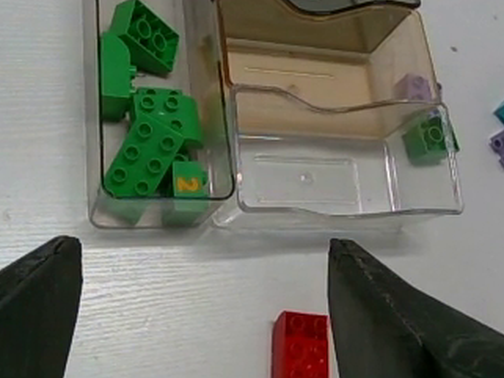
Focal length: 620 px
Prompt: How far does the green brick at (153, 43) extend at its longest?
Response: 5.5 cm

